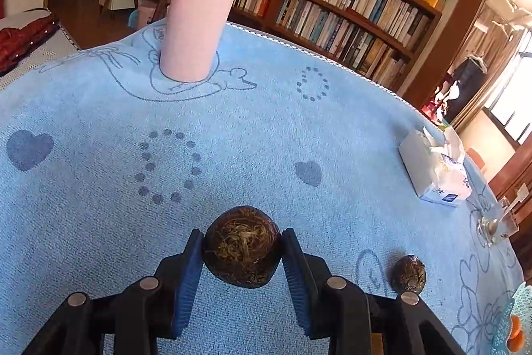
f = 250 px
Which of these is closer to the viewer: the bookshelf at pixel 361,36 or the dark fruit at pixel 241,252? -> dark fruit
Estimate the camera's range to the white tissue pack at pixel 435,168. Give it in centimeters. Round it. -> 25
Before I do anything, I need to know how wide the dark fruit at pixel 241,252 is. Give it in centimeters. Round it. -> 4
